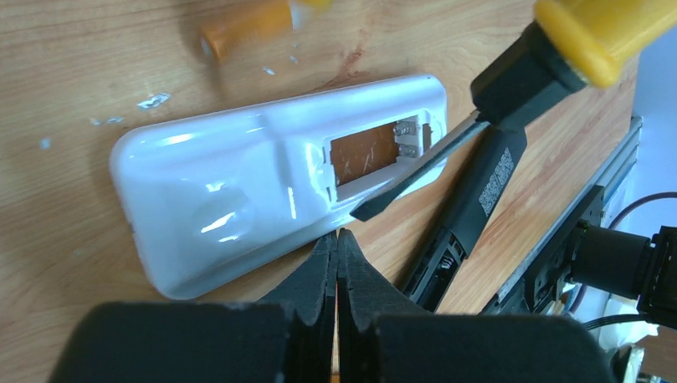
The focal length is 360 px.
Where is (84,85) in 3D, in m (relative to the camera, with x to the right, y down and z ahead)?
(-0.062, -0.026, 0.088)

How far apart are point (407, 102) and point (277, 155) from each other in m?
0.062

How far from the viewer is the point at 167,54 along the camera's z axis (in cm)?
9.9

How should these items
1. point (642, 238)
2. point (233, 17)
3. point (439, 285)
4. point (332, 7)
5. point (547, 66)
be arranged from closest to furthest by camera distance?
1. point (547, 66)
2. point (233, 17)
3. point (332, 7)
4. point (439, 285)
5. point (642, 238)

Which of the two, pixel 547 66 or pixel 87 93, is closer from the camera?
pixel 547 66

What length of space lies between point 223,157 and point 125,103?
0.097ft

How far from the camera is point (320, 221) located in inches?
4.79

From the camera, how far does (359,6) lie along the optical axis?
0.141m

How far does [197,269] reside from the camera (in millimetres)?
98

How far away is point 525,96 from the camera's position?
0.216 feet

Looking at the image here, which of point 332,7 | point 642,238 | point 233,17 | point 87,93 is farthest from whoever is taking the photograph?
point 642,238

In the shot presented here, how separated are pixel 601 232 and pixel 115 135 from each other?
42.1cm

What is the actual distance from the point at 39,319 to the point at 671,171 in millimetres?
746

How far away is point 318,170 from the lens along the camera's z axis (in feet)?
0.380

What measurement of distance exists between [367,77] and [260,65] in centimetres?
5.0

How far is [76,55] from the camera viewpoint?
86mm

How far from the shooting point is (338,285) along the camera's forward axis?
0.091 meters

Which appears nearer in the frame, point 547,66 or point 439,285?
point 547,66

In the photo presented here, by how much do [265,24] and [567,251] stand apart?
373mm

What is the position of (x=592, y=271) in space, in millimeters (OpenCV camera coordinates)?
(252, 79, 354)

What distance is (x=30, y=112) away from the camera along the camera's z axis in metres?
0.083

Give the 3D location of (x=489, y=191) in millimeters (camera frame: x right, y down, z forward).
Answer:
(89, 0, 213)

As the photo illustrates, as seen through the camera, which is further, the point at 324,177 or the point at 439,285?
the point at 439,285
